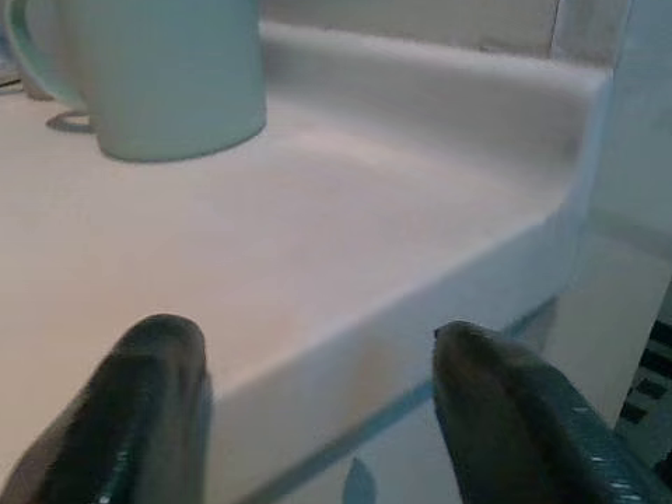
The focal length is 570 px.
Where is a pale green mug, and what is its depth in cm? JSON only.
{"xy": [161, 30], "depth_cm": 21.2}
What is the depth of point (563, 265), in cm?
20.2
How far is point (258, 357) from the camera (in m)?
0.134
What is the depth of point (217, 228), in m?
0.191
